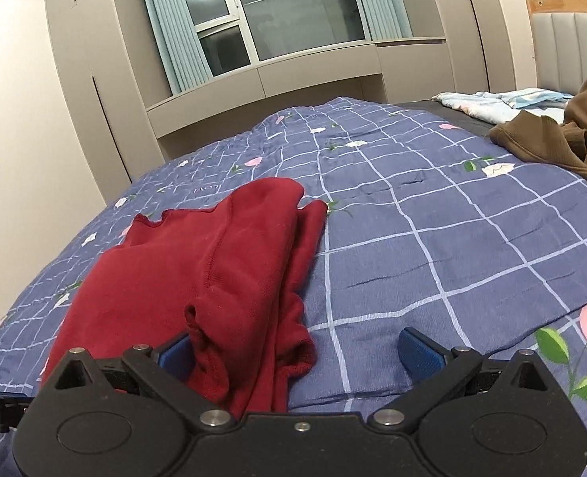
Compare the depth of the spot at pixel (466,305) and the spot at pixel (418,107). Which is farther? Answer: The spot at pixel (418,107)
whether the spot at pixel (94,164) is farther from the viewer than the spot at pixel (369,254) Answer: Yep
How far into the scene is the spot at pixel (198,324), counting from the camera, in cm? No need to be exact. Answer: 11 cm
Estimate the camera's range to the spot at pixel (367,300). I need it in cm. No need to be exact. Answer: 17 cm
